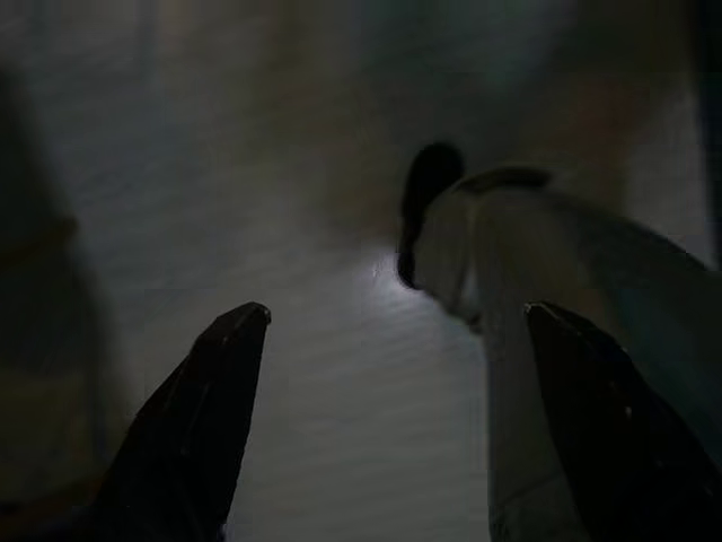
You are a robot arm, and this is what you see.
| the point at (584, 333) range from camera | 92 millimeters |
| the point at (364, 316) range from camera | 643 millimeters |
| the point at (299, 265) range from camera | 633 millimeters |
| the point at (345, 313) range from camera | 643 millimeters |
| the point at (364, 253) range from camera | 628 millimeters |
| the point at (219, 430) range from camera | 80 millimeters |
